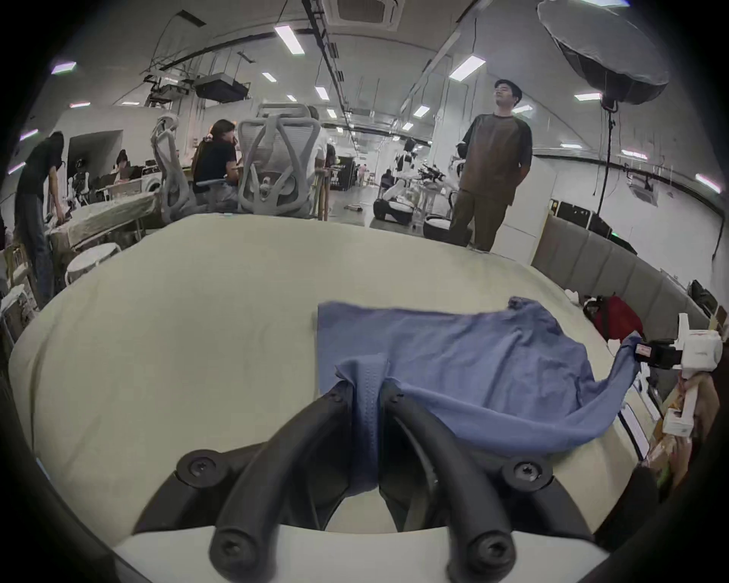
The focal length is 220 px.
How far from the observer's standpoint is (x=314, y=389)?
24.0 cm

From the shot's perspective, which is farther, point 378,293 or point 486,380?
point 378,293

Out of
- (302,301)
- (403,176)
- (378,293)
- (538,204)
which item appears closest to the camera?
(302,301)

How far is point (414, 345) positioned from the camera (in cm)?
34.1

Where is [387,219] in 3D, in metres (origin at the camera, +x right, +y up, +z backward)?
(0.384, 1.285, -3.675)

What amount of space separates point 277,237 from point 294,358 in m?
0.540

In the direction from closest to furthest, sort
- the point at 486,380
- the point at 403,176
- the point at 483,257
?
1. the point at 486,380
2. the point at 483,257
3. the point at 403,176

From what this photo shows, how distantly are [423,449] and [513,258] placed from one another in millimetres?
3809

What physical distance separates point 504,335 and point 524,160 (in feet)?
4.254

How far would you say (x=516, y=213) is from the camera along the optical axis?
2620 millimetres

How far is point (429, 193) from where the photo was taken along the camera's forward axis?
3.541 meters

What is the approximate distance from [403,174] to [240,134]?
295.0 cm

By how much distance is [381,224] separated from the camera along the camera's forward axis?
10.993 feet

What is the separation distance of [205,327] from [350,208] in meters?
4.249

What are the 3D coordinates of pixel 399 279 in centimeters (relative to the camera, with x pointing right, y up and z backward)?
(8.8, 3.2, -55.2)

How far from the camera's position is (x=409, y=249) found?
0.807m

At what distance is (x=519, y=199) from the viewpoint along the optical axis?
2511 millimetres

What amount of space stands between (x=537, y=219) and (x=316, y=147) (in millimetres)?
3365

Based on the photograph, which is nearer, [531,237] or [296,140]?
[296,140]

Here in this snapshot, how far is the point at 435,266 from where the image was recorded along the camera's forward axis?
0.692 meters

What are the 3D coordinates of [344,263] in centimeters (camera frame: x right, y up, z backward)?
(-5.8, 7.8, -58.2)

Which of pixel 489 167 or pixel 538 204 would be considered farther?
pixel 538 204

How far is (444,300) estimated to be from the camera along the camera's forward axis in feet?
1.632
